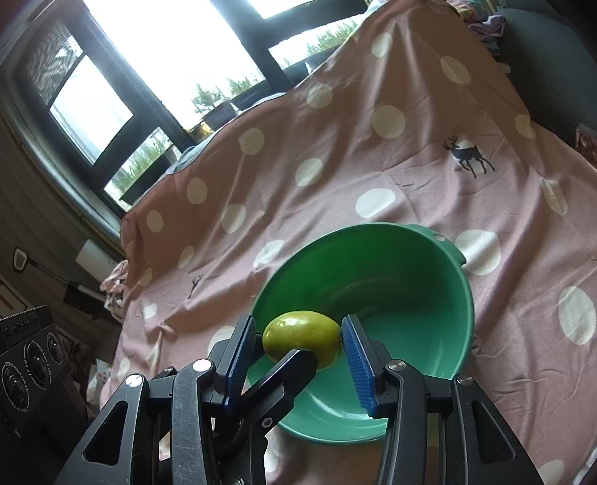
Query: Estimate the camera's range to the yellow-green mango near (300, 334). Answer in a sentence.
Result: That's 10.7 cm.
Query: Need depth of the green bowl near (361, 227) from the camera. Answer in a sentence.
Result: The green bowl near (361, 227) sits about 24.0 cm away.
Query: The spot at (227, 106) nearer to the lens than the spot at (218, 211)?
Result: no
